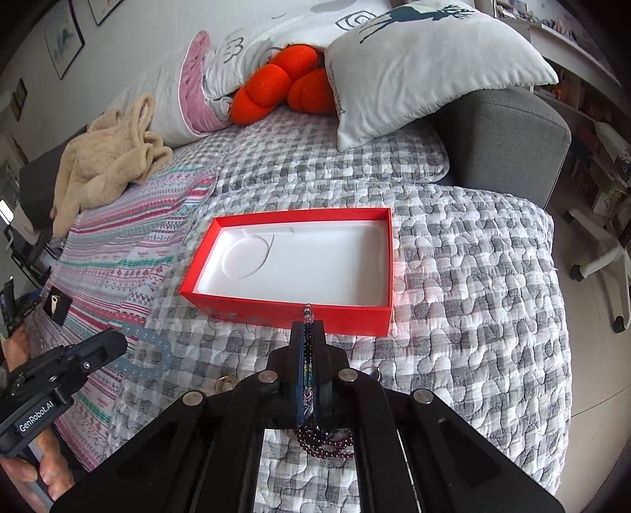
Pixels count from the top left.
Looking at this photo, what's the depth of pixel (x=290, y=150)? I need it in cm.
approx. 43.8 cm
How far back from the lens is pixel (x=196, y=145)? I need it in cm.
approx. 71.9 cm
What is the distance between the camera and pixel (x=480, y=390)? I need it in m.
approx. 0.139 m
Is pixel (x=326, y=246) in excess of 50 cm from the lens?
nope
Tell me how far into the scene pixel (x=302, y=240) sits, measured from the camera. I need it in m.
approx. 0.224 m
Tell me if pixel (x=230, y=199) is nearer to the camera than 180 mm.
nope
